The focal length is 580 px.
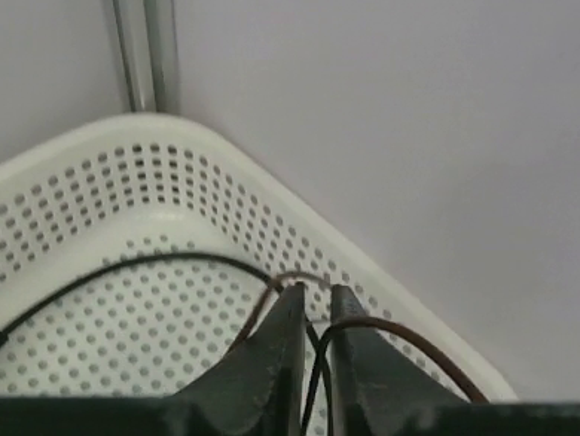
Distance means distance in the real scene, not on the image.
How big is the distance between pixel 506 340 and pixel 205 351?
7.67 inches

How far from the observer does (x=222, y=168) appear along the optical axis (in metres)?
0.394

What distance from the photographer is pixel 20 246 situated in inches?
15.38

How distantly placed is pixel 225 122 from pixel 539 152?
0.730 ft

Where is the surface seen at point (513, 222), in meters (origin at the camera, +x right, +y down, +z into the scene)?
(0.097, 0.002, 0.247)

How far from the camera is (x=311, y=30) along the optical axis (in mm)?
275

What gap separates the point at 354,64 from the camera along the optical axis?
26.7 centimetres

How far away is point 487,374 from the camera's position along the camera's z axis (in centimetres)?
31.3

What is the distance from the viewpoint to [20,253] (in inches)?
15.48

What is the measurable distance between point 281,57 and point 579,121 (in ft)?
0.521

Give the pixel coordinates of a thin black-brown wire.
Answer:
(414, 337)

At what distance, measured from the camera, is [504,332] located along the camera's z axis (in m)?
0.294

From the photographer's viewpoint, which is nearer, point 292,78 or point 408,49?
point 408,49

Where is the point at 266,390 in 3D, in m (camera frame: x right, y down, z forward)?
(-0.003, 0.024, 0.082)

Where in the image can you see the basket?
(21,241)

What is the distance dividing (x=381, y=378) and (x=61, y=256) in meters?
0.370

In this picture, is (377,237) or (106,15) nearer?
(377,237)

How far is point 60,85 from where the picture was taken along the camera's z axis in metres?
0.374
